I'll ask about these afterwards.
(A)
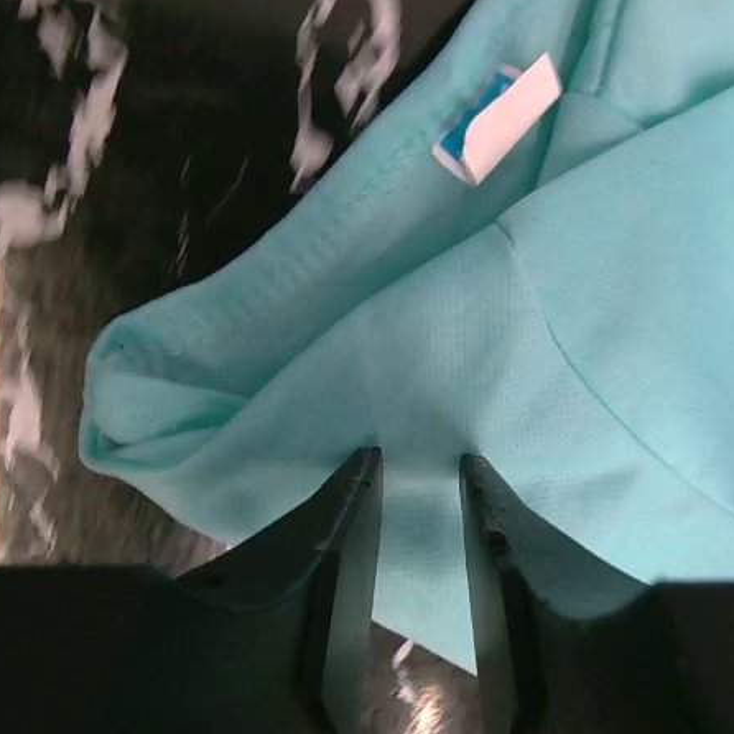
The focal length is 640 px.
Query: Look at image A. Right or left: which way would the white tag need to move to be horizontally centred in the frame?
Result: left
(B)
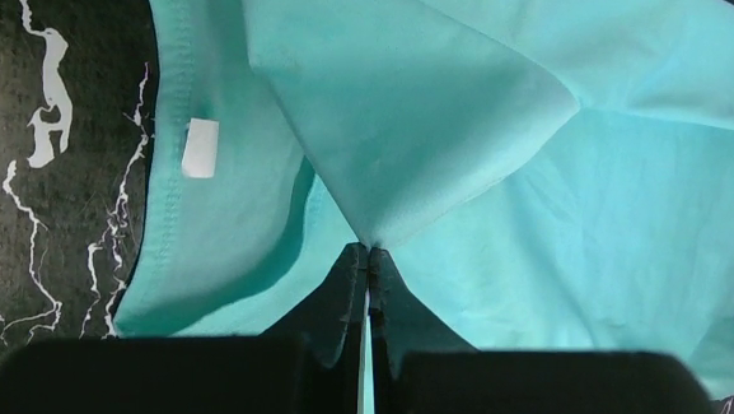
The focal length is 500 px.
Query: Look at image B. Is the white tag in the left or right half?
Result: left
